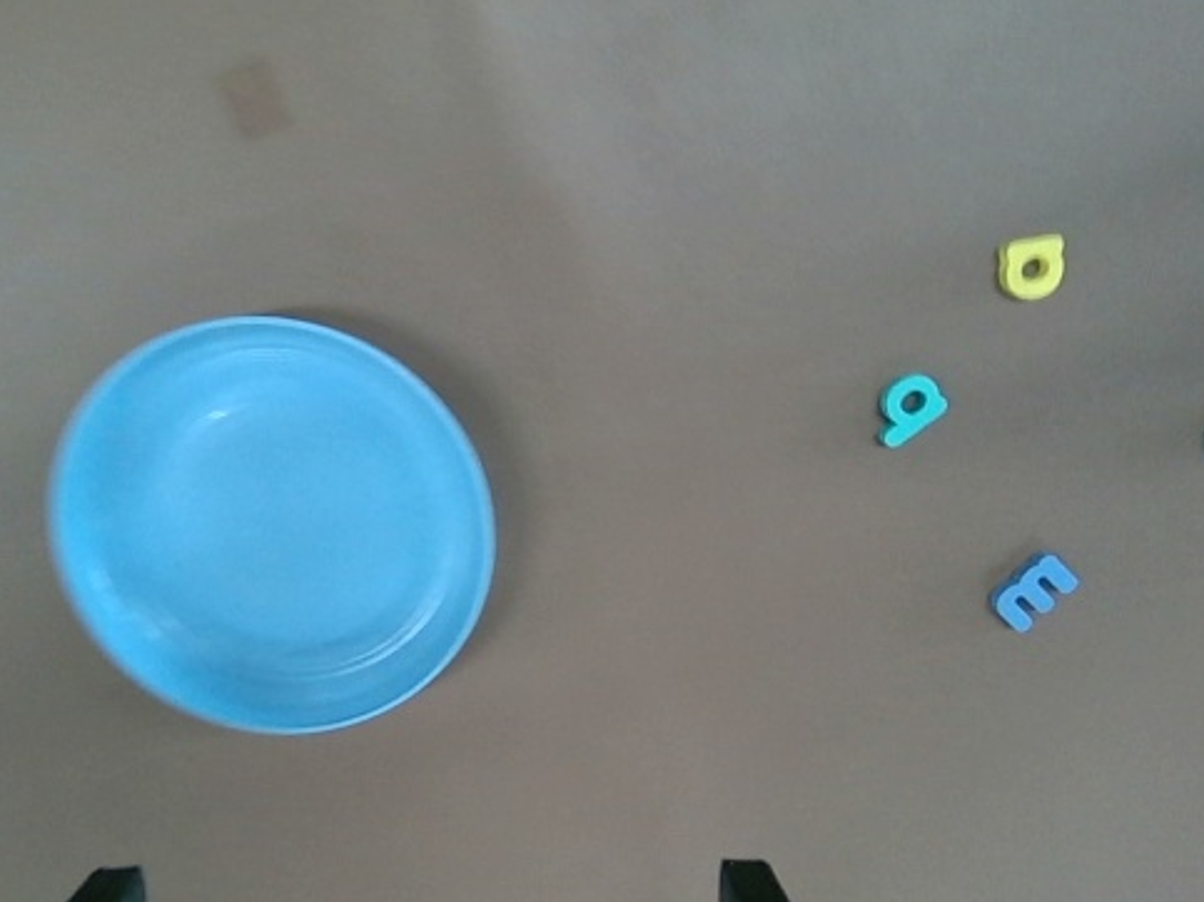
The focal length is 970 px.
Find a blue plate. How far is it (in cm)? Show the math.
Location: (272, 529)
Edges: (51, 524), (492, 524)
Span in pixels = 492 - 51 = 441 px
True span ~ 19.9 cm
Depth = focal length * true span / span in pixels = 970 * 19.9 / 441 = 43.8 cm
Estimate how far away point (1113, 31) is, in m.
0.39
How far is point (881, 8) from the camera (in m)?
0.39
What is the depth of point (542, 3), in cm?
39.0
